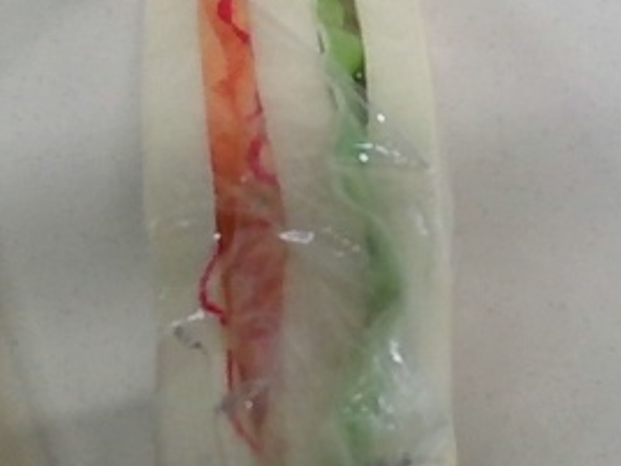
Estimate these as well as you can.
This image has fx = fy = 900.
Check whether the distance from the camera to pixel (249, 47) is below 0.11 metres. nope
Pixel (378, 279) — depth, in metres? 0.133 metres
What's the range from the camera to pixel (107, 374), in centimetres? 21.5 centimetres
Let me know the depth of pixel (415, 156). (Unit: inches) 5.7 inches
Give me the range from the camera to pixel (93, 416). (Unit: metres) 0.218 metres
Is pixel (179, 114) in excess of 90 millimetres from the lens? yep
